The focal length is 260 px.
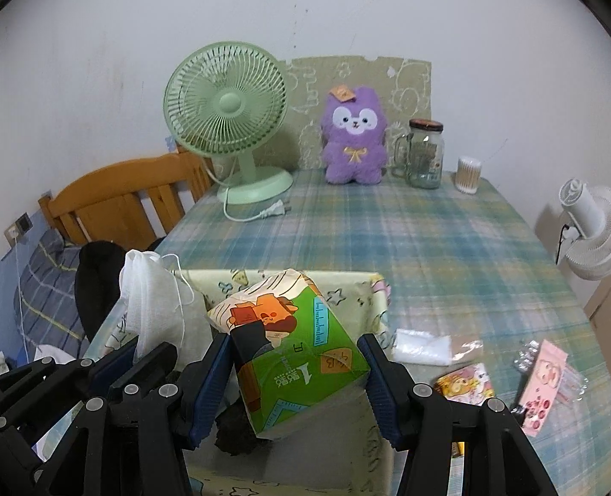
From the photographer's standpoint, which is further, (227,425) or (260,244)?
(260,244)

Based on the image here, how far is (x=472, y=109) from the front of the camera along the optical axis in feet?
1.559

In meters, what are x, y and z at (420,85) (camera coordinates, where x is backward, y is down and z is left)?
(-0.474, -0.378, -0.263)

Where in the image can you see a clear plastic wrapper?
(424, 345)

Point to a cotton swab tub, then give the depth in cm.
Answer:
[468,173], 46.5 cm

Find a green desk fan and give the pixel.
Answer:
(228, 116)

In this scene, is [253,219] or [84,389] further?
[253,219]

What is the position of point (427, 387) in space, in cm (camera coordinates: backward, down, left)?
(-7.2, 4.5, -4.2)

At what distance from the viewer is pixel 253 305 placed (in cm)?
12.4

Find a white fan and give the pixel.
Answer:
(595, 231)

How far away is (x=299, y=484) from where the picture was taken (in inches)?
5.26

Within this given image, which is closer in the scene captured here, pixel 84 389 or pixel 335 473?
pixel 84 389

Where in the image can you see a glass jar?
[424,154]

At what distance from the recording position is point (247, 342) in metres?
0.105

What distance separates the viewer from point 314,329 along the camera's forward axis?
111 mm

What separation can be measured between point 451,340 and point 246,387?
0.207 metres

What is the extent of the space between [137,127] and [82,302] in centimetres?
54.6

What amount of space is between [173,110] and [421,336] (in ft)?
1.551

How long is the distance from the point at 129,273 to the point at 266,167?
53.5cm

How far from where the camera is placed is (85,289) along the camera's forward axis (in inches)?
22.59

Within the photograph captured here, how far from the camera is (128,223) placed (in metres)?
0.763

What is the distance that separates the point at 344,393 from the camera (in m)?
0.090

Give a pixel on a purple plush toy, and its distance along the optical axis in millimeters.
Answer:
[354, 137], 488 millimeters
